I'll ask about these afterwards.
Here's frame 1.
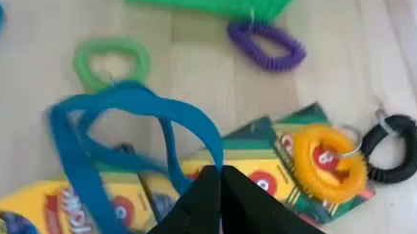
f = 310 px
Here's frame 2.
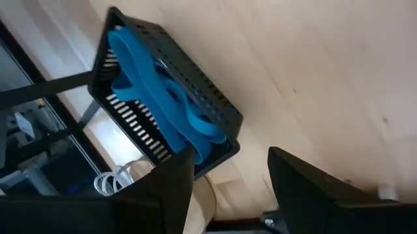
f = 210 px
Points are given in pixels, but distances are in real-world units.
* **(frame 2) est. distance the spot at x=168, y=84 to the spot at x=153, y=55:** 3.3 centimetres.
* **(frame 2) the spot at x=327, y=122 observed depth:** 18.8 centimetres.
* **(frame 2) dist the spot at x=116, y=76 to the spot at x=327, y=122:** 23.0 centimetres.
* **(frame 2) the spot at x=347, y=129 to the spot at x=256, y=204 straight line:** 15.1 centimetres.
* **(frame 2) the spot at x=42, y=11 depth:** 31.1 centimetres.
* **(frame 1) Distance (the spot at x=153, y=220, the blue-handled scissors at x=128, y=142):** 6.1 centimetres.
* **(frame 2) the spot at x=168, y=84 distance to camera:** 20.9 centimetres.
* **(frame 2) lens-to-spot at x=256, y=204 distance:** 27.5 centimetres.
